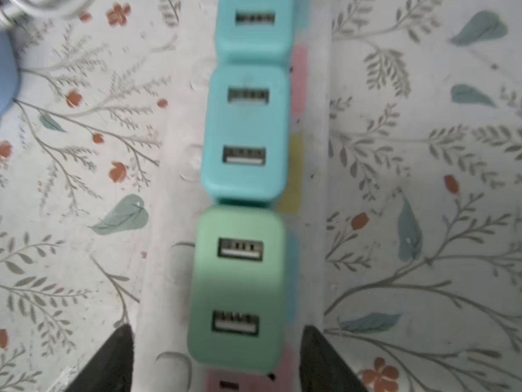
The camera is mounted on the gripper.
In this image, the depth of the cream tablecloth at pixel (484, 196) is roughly 0.164 metres.
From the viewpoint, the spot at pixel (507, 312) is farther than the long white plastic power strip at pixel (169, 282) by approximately 0.036 metres.
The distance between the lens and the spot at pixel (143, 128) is 0.160 metres.
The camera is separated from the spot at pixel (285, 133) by 0.085 metres.
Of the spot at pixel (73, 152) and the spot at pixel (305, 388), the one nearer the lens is the spot at pixel (305, 388).
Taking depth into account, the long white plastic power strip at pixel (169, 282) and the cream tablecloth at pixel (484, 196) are 0.162 metres apart.
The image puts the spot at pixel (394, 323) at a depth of 0.153 metres.
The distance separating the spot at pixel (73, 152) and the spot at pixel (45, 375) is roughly 0.115 metres.
